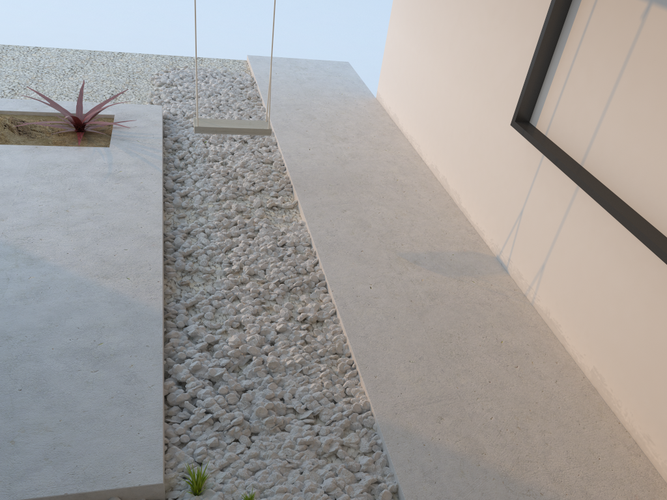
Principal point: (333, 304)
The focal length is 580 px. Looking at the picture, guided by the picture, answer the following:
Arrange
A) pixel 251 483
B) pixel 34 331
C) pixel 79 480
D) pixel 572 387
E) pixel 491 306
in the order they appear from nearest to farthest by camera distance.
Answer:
pixel 79 480 → pixel 251 483 → pixel 34 331 → pixel 572 387 → pixel 491 306

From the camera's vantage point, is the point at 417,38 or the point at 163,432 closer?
the point at 163,432

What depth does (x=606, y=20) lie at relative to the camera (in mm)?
2461

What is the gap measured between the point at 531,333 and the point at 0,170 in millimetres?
3120

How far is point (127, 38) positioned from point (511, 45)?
6.59 metres

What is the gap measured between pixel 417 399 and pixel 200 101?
11.3 ft

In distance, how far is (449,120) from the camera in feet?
13.0

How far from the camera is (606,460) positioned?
2325 millimetres

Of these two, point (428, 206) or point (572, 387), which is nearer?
point (572, 387)

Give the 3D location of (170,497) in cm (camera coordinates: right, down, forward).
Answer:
(-57, 67, 199)

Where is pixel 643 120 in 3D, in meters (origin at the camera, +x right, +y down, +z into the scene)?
(1.23, -0.73, 2.29)

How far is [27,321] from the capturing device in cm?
243

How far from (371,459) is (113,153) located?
2.67 meters

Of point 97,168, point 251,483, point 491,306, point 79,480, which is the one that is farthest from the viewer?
point 97,168

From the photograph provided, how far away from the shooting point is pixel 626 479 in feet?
7.43

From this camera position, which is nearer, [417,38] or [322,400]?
[322,400]

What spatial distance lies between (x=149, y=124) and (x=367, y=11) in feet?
28.6

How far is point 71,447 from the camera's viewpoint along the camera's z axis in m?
1.98

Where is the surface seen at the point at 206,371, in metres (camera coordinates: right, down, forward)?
(-0.53, 0.28, 2.42)

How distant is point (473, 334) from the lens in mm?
2844

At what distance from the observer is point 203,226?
332 centimetres

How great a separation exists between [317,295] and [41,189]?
1700 millimetres

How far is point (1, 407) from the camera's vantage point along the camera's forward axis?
6.81ft
